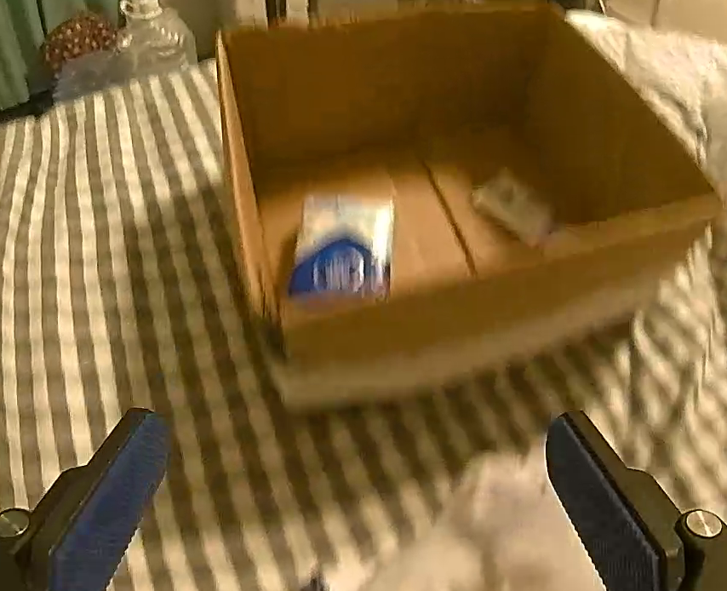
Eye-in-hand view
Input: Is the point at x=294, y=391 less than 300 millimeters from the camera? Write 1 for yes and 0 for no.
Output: 1
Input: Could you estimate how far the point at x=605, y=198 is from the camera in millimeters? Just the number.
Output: 292
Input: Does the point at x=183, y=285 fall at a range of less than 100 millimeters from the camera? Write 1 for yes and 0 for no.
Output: 0
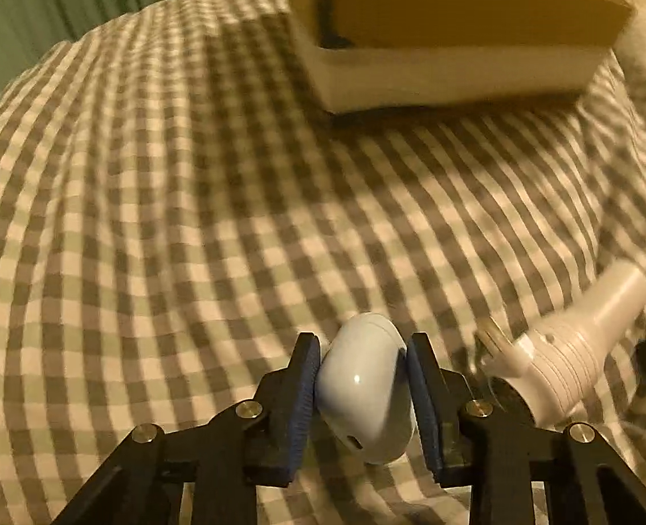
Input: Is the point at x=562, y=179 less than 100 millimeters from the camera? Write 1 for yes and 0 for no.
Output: 0
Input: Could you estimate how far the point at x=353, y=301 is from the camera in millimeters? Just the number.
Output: 154
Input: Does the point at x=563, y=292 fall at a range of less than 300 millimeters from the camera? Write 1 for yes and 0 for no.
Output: 1
